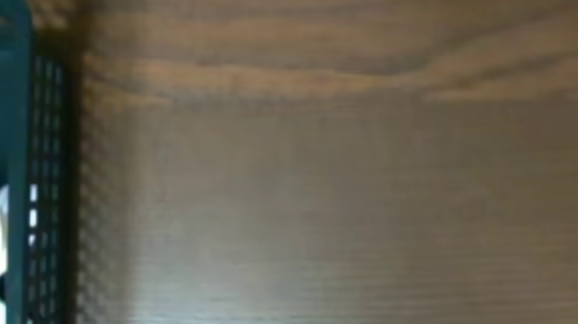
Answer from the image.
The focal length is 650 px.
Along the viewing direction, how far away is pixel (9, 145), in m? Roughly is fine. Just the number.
0.36

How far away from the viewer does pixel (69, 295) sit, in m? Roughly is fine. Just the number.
0.36

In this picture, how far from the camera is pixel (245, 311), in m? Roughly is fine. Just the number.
0.36

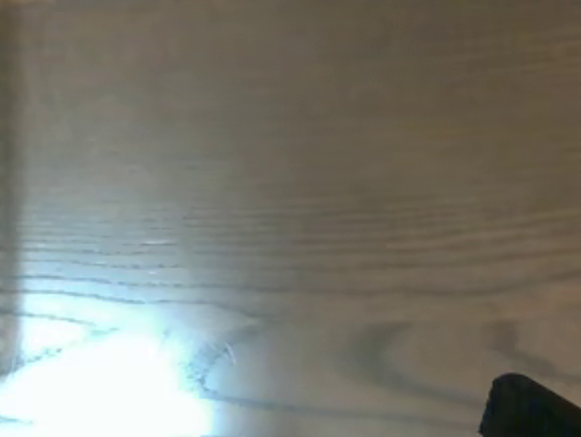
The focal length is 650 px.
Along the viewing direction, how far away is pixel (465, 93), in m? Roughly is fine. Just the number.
0.36

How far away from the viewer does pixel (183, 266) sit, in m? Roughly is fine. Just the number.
0.36

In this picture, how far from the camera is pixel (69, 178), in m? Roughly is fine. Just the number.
0.34

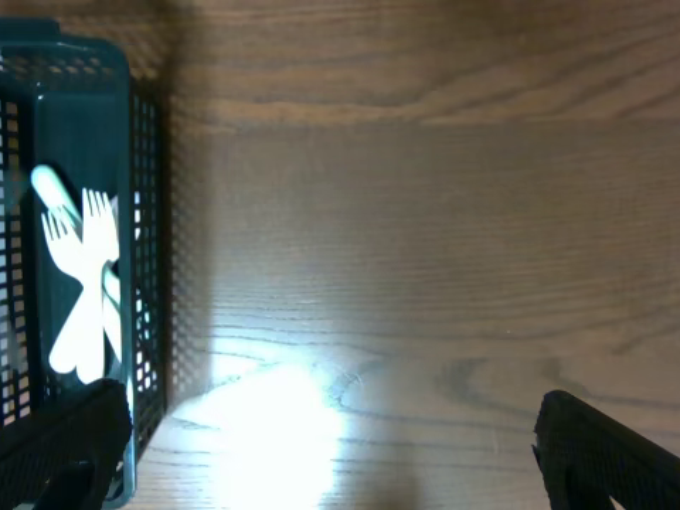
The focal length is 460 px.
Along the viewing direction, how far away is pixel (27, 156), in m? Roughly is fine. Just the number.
0.34

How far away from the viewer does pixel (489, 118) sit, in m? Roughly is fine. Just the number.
0.34

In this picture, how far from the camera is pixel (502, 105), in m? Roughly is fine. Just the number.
0.34

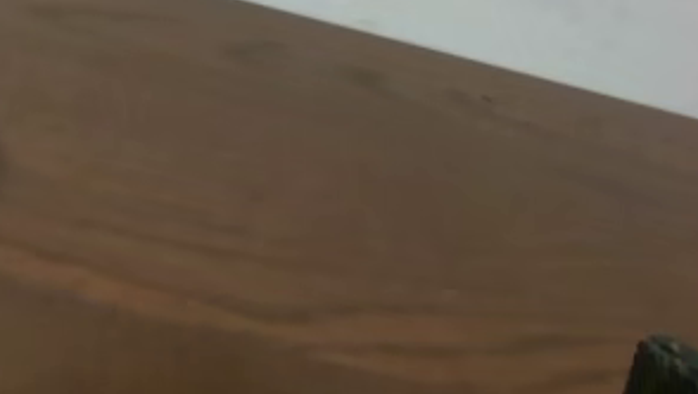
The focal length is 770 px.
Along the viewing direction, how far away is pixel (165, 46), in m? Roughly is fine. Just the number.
0.50

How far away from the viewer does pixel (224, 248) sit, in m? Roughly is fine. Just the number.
0.37

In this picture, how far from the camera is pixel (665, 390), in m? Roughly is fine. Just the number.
0.09

